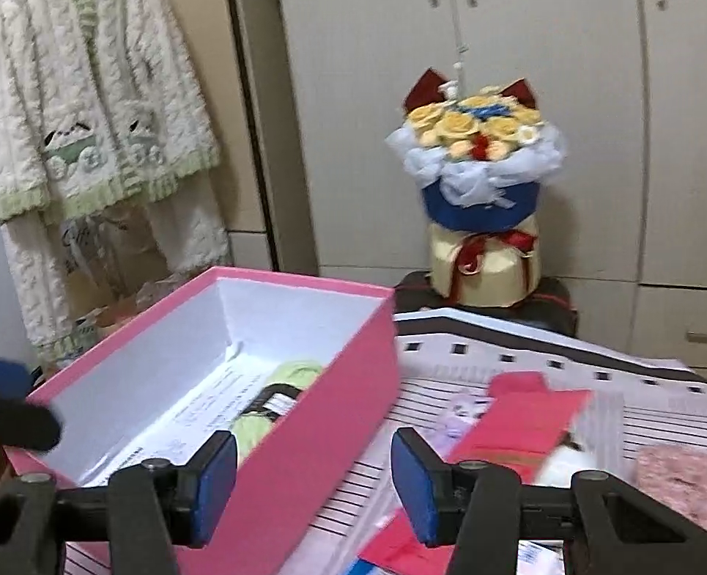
What distance separates point <26, 160> from point <62, 182> (millimetres)? A rough figure will do.
103 millimetres.

Range to point <62, 182> (millimetres)? A rough figure will do.
982 millimetres.

Please report the distance between the lens and point <275, 258>. Use millimetres. A rough figure will do.
1021 millimetres.

which of point <479, 372> and point <6, 244> does the camera see from farther away
Point <6, 244>.

dist point <6, 244> to point <383, 543> (millimetres)? A rough figure will do.
1026 millimetres.

